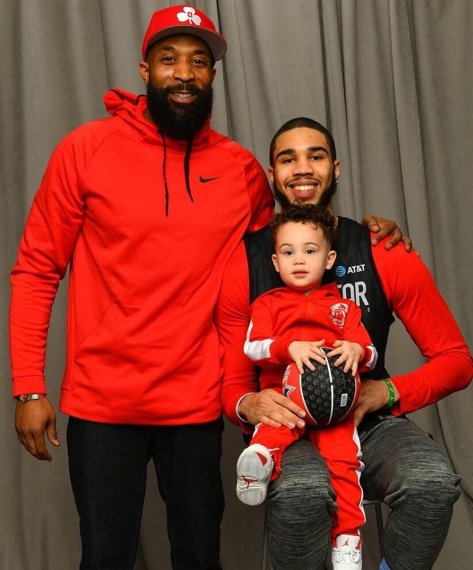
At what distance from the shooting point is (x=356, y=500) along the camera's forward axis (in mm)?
1503

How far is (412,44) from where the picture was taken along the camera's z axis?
116 inches

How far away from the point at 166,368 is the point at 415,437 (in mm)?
643

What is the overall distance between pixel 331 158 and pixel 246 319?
56 cm

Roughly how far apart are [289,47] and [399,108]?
0.54 meters

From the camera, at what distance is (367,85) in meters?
2.91

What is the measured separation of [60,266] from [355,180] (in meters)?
1.50

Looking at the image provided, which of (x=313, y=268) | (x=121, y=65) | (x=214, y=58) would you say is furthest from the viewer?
(x=121, y=65)

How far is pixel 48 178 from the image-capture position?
5.96 feet

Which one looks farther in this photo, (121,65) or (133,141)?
(121,65)

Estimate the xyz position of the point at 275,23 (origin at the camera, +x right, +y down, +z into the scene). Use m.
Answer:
(0.17, -1.11, 2.83)

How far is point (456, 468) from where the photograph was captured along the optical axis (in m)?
2.90

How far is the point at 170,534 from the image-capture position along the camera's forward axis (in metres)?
1.85

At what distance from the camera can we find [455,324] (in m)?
1.85

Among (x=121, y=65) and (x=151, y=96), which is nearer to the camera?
(x=151, y=96)

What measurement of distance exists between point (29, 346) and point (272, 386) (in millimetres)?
653

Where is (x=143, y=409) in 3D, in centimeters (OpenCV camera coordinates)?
(-24, 32, 170)

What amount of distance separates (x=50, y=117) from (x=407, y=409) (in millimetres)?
1810

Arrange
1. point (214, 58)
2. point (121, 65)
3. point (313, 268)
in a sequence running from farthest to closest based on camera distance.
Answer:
point (121, 65), point (214, 58), point (313, 268)

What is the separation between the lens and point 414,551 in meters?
1.45

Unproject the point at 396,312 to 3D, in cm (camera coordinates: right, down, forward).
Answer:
(44, 7, 184)

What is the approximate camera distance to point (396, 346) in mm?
2922
